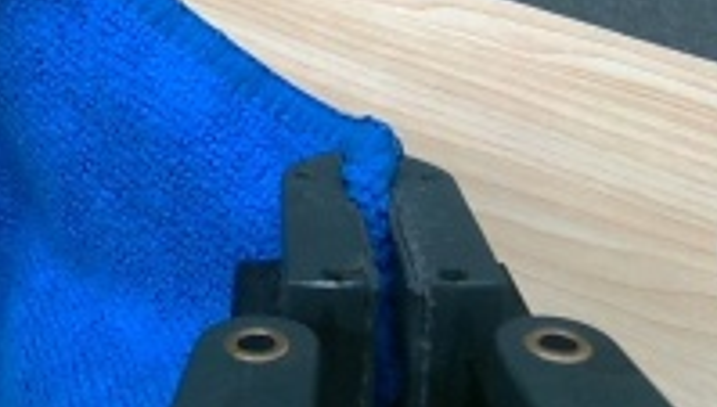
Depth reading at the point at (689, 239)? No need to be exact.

280 mm

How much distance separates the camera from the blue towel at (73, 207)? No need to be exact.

122 mm

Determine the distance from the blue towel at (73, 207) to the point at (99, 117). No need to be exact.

15 mm

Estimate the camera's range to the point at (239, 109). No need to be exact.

105 mm

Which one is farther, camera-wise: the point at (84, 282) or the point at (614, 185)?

the point at (614, 185)

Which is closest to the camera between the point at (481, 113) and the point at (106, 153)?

the point at (106, 153)

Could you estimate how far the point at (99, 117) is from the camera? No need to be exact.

124 mm

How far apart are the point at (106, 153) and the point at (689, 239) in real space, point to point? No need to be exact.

220 mm

